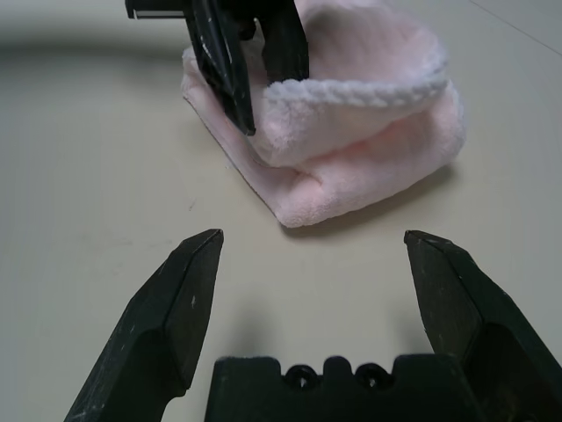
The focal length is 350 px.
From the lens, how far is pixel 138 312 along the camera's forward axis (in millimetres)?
82

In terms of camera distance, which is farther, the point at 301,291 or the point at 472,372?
the point at 301,291

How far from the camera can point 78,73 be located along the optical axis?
0.237m

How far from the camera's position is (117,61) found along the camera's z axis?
25.3cm

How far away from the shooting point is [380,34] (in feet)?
0.675

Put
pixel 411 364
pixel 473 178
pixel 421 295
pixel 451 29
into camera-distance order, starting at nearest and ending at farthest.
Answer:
pixel 411 364 → pixel 421 295 → pixel 473 178 → pixel 451 29

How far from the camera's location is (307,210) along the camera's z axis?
0.187 m

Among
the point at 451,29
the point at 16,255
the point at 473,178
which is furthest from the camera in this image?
the point at 451,29

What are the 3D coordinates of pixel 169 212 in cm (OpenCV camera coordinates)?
(-5.6, 0.0, 18.2)

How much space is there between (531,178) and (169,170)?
0.245 metres

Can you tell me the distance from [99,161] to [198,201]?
0.062 m

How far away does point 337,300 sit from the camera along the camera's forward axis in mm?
167

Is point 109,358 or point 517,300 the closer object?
point 109,358

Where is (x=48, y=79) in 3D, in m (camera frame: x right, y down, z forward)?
(-0.151, -0.088, 0.228)

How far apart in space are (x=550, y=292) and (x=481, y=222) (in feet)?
0.162

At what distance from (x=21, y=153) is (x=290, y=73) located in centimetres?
15.2

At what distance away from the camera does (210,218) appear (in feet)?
0.604

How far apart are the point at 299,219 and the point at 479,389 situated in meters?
0.119

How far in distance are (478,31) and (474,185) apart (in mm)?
256

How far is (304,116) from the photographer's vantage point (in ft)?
0.532

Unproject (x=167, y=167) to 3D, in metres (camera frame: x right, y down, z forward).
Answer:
(-0.063, -0.026, 0.200)

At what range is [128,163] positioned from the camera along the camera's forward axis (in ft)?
0.648

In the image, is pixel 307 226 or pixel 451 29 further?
pixel 451 29
